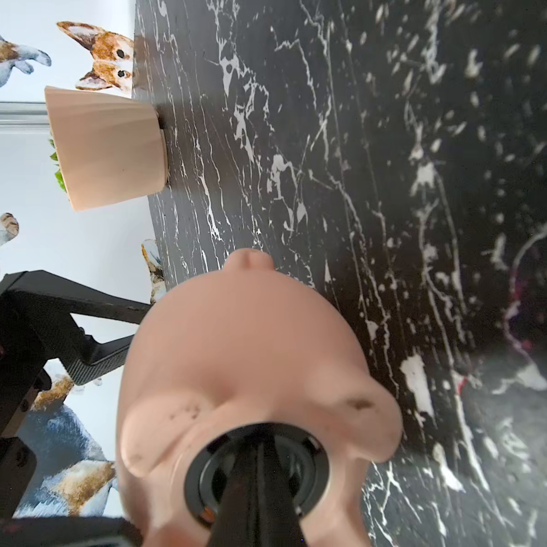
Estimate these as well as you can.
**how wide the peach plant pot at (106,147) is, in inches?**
4.7 in wide.

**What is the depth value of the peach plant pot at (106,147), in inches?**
Depth: 13.8 in.

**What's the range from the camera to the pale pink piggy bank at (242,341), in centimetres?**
The camera is 8.3 cm from the pale pink piggy bank at (242,341).

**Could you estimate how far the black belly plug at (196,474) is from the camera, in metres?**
Roughly 0.082 m.

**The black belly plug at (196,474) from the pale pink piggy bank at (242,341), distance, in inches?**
About 1.4 in, straight-line.

